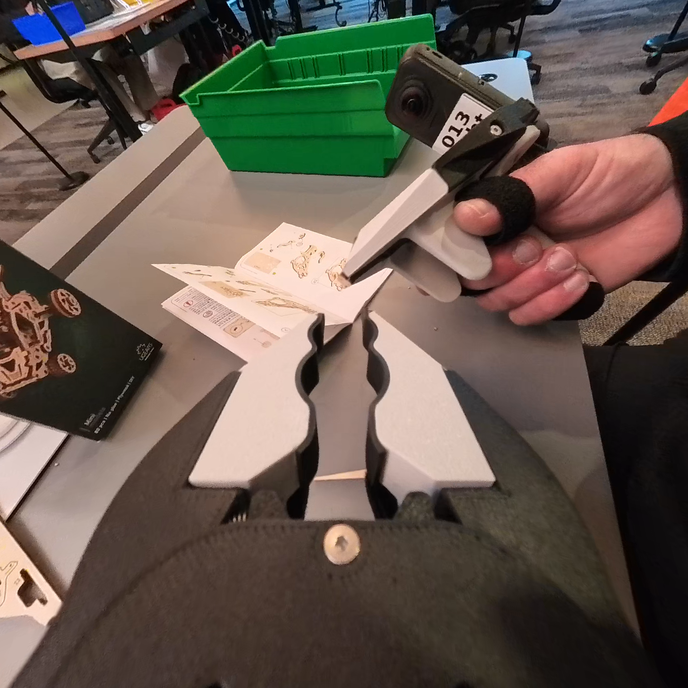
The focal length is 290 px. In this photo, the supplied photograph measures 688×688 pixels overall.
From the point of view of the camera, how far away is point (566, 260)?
0.514ft

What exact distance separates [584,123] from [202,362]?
2289 millimetres

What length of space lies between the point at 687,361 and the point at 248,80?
643 millimetres

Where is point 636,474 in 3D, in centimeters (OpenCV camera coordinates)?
(16.7, 7.4, 16.5)

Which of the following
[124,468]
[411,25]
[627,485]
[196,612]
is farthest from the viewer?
[411,25]

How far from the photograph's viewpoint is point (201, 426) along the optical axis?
75 millimetres

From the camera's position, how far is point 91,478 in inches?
8.72

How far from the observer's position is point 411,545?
0.049 metres

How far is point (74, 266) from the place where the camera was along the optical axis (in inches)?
15.33

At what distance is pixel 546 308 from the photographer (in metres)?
0.172

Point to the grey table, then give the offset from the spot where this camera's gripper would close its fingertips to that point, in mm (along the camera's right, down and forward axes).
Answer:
(484, 372), offset (103, 37, 61)

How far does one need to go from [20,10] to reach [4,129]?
2716 millimetres

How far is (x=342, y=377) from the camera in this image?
0.761 ft

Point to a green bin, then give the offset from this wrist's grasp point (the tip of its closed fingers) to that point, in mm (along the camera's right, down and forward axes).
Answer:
[297,123], offset (-56, -253, 199)

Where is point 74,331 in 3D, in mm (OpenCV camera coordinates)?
(-201, -10, 216)

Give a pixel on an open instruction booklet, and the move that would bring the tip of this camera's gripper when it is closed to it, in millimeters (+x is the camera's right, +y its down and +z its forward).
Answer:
(260, 294), offset (-73, -28, 102)

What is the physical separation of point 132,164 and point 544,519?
2.500 ft

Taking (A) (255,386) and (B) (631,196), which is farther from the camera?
(B) (631,196)

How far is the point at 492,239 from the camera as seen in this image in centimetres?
15.2

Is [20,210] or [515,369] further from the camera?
[20,210]

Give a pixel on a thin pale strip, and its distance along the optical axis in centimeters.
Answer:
[340, 474], 18.9 centimeters

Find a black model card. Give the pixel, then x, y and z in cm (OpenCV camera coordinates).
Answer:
(55, 354), at (-20.6, 0.7, 20.6)
